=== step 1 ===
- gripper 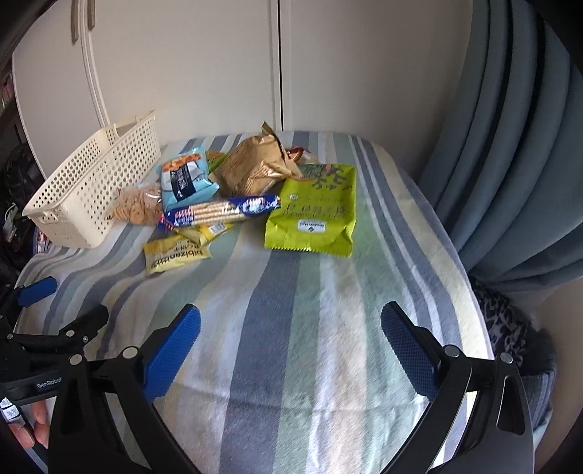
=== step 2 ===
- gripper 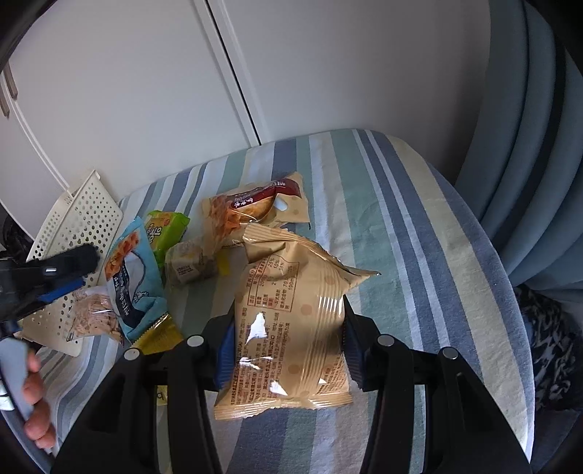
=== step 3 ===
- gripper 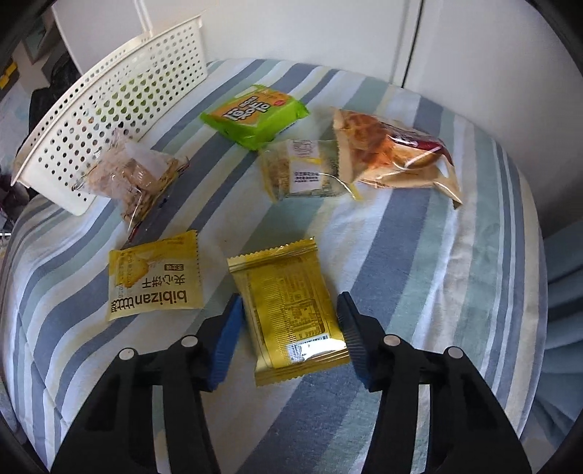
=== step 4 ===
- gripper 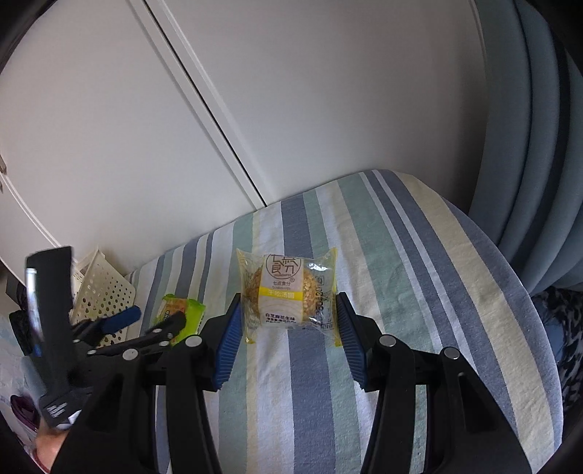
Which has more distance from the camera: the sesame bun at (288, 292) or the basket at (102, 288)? The basket
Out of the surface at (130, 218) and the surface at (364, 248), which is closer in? The surface at (364, 248)
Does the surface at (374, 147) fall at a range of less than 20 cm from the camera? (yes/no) No
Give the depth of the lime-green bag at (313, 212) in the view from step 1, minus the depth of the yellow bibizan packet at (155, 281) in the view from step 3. 8.9 cm
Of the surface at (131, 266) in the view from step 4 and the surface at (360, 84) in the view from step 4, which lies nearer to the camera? The surface at (360, 84) in the view from step 4
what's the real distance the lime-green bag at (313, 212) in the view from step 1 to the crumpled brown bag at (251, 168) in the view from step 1 8.0 cm
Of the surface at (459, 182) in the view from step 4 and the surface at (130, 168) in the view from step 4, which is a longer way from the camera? The surface at (459, 182) in the view from step 4
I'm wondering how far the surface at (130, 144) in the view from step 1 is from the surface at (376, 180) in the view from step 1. 40.0 cm
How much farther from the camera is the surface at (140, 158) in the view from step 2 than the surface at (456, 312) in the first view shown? 16.3 cm
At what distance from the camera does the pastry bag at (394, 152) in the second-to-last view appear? 12.9 cm
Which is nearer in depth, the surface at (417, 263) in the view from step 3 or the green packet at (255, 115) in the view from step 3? The surface at (417, 263) in the view from step 3
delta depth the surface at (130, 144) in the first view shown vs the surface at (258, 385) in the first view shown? 17.1 cm
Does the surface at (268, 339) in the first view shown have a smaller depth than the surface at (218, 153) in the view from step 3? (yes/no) Yes
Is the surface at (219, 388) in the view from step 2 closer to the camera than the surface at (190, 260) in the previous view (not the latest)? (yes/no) Yes
